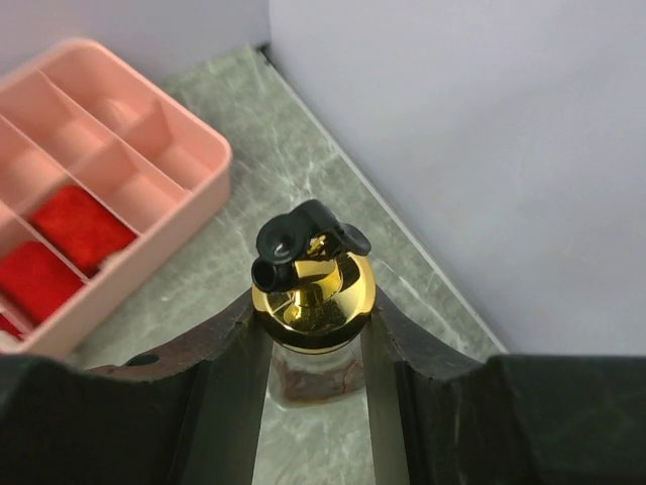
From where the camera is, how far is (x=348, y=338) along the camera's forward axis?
4.67 inches

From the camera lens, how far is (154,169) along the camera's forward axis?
0.395 metres

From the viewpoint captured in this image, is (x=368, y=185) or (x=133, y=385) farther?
(x=368, y=185)

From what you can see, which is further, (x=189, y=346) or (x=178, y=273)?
(x=178, y=273)

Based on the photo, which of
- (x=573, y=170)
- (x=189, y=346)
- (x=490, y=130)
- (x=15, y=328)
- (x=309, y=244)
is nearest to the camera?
(x=189, y=346)

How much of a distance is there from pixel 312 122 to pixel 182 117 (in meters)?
0.173

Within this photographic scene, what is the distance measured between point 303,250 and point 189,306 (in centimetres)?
34.4

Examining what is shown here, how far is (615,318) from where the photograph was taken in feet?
1.072

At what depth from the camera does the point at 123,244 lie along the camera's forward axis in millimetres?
376

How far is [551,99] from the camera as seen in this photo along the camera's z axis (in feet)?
0.908

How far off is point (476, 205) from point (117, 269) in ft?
1.121

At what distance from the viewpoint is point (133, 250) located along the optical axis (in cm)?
34.6

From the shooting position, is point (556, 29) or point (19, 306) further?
point (19, 306)

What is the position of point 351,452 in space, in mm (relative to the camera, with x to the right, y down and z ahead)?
(20, 202, 377)

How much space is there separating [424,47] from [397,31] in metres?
0.036

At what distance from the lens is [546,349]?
0.414 metres

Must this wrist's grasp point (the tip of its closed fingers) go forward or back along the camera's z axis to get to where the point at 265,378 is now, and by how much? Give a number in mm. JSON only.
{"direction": "back", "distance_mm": 26}

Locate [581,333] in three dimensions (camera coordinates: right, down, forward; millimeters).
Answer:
(233, 86, 364)

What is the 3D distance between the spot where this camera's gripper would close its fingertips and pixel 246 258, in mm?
305

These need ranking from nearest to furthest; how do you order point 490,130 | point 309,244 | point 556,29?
point 309,244, point 556,29, point 490,130

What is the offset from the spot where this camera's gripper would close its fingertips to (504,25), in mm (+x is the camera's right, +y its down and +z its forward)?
(128, -170, 128)

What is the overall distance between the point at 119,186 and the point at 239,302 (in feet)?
1.323

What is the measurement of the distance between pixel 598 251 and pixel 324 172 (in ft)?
0.991

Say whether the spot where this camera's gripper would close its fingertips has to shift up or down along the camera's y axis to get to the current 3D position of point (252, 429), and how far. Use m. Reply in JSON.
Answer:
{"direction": "down", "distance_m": 0.032}

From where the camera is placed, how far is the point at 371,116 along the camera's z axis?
46.6 cm

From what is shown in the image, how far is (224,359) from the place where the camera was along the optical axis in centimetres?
7.9

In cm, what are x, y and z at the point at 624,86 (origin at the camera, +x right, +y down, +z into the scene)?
(17.6, -9.3, 23.6)
